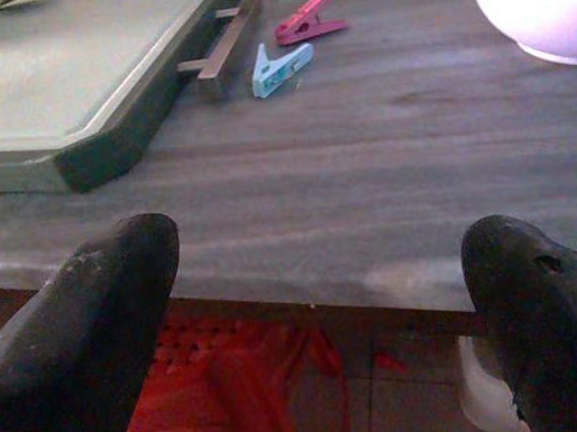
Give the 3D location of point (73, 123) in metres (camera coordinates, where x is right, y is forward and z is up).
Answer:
(-0.101, 0.216, 0.043)

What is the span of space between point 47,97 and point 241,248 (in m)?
0.153

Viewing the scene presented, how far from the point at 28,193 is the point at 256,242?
0.115 meters

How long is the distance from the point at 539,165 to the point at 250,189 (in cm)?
11.6

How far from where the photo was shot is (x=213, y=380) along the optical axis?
40.0 centimetres

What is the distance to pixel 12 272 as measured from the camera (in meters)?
0.177

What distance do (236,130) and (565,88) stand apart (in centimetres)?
15.9

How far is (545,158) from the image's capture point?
0.182 meters

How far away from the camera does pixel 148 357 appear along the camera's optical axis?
8.3cm

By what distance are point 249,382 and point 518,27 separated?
34.5cm

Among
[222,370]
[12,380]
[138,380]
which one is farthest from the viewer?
[222,370]

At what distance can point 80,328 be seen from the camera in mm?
62

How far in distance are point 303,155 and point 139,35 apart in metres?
0.169

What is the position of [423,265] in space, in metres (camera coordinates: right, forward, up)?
(0.046, 0.154, -0.017)

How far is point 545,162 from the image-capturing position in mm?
181

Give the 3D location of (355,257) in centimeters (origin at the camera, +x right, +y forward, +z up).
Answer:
(2.3, 15.8, -1.4)

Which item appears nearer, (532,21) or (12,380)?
(12,380)

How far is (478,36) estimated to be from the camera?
0.862 feet

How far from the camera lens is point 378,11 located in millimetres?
308

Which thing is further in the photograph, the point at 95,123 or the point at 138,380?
the point at 95,123

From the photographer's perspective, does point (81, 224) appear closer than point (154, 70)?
Yes

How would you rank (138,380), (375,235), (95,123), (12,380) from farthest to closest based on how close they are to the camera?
(95,123), (375,235), (138,380), (12,380)

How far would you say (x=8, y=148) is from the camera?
0.203 metres
